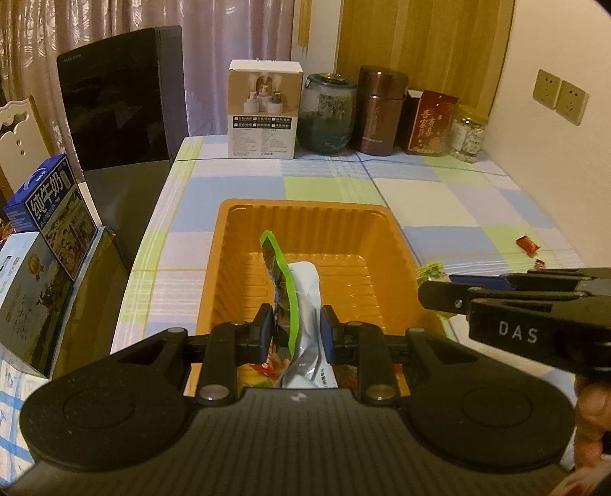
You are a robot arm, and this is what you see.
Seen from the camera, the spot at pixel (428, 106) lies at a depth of 21.5 in.
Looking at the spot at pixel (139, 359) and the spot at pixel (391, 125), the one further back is the spot at pixel (391, 125).
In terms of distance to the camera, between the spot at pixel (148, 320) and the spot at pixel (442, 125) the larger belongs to the spot at pixel (442, 125).
